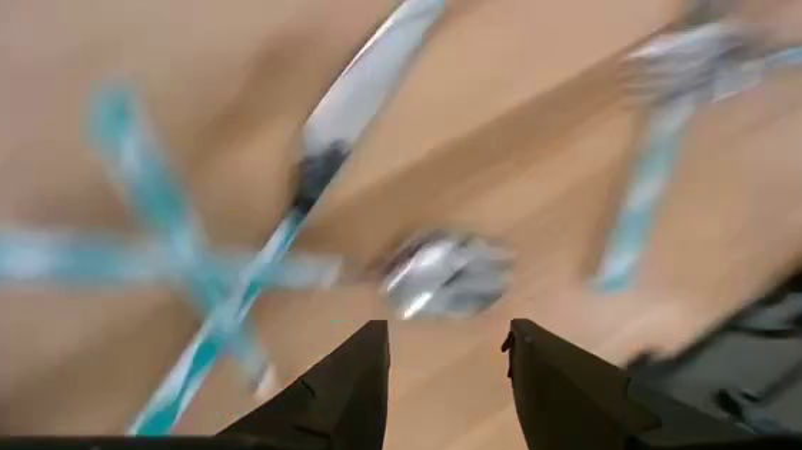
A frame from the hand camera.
To get rid of the striped handle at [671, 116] with a single half-width crop, which side should I cut away, right or left?
Answer: right
In a top-bottom mirrored copy of this photo, which side shows the striped handle, right or left?
Answer: right
